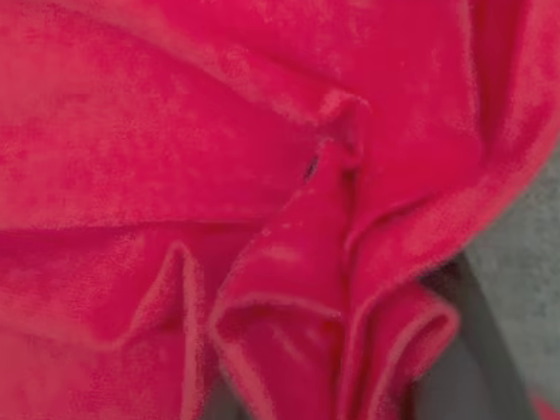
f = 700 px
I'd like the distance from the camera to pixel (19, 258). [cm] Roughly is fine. About 12 centimeters.
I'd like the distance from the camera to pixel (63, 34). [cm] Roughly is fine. About 10 centimeters.
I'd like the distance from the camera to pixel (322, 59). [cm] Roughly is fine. About 9 centimeters.
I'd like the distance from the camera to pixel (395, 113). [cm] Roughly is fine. About 8 centimeters.
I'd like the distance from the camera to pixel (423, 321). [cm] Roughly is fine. About 7 centimeters.
